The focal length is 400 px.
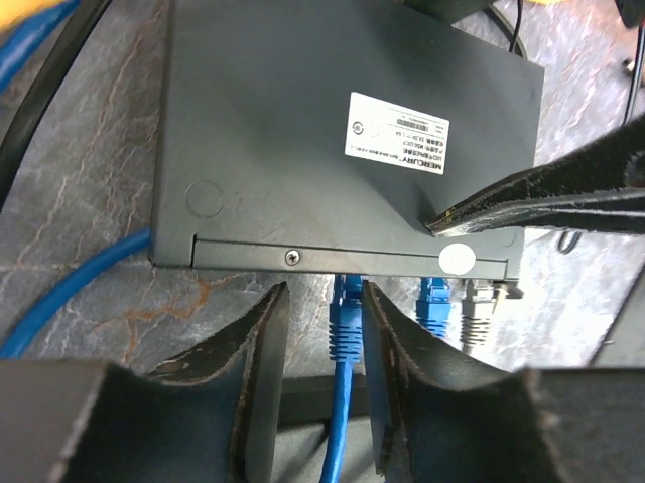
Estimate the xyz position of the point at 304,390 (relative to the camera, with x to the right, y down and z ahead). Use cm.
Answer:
(-1.0, 6.2, 16.4)

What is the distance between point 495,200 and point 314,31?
0.259ft

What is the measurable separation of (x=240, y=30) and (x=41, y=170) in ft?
0.242

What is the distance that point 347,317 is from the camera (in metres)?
0.148

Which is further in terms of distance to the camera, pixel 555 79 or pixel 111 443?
pixel 555 79

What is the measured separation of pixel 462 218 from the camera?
13.4cm

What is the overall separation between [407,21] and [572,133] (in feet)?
0.589

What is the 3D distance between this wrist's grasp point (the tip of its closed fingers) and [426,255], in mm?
43

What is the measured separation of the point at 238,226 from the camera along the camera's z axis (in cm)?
12.0

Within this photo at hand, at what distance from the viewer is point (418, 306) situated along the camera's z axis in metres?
0.174

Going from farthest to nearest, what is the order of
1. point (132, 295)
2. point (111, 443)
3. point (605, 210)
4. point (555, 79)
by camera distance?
point (555, 79), point (132, 295), point (605, 210), point (111, 443)

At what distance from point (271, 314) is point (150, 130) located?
76 mm

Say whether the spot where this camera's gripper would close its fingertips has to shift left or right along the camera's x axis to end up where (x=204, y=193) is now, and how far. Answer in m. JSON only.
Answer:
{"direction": "left", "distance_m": 0.035}

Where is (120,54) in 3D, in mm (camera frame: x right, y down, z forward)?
(-66, -60, 125)

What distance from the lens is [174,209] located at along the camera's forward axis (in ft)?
0.366

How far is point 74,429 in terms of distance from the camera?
0.032m

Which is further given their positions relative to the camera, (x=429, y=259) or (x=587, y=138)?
(x=587, y=138)

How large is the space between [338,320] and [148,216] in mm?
77

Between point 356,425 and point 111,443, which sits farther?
point 356,425

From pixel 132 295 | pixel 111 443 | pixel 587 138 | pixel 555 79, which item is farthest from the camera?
pixel 587 138

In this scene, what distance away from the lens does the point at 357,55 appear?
135 mm

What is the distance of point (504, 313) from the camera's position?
0.252m

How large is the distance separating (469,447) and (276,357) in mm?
80

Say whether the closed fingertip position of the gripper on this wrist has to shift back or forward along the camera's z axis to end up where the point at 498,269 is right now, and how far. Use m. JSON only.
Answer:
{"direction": "forward", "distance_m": 0.026}

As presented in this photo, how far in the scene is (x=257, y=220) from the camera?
0.123m

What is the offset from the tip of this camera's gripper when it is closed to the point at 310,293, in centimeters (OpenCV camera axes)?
(-0.6, 0.4, 2.6)

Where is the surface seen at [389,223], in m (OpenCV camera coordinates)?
(0.023, -0.007, 0.146)
